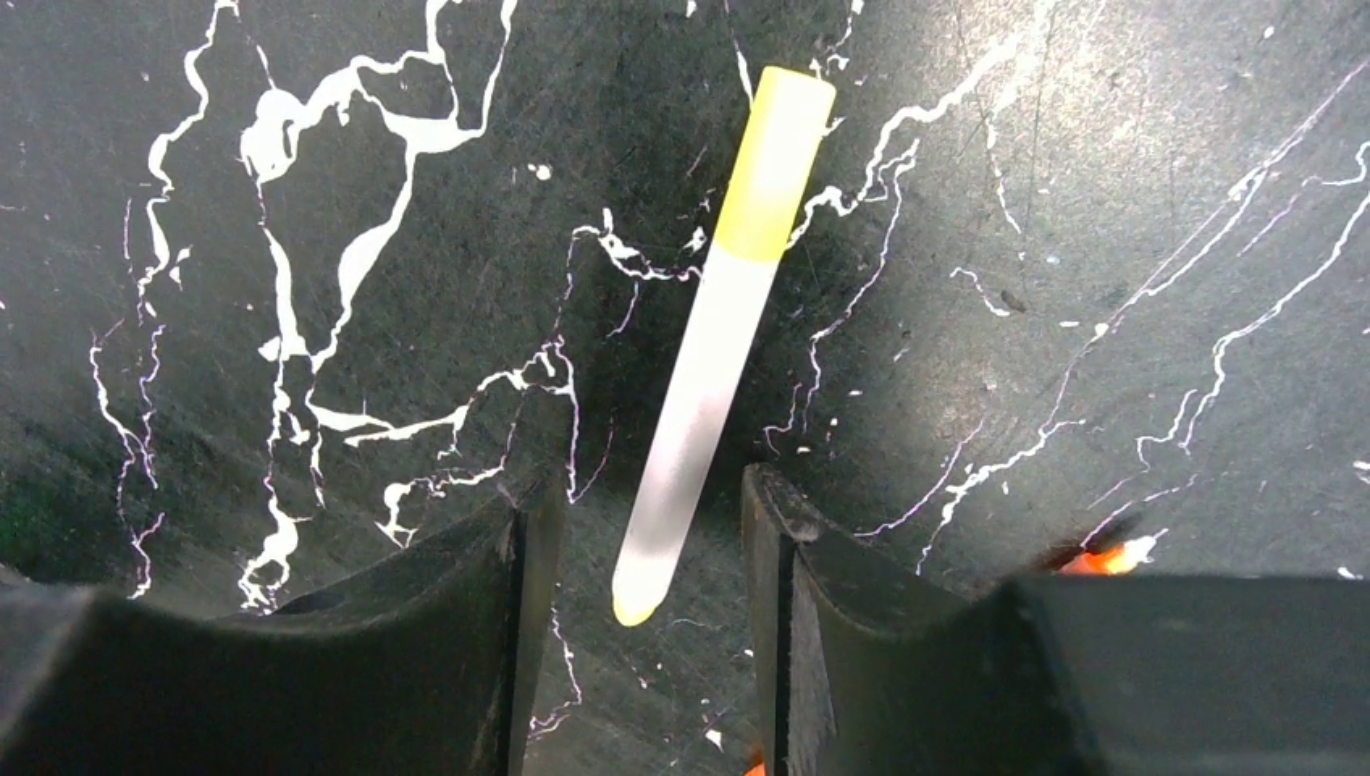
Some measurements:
distance from camera to the yellow highlighter located at (787, 125)? No need to be exact.
about 0.11 m

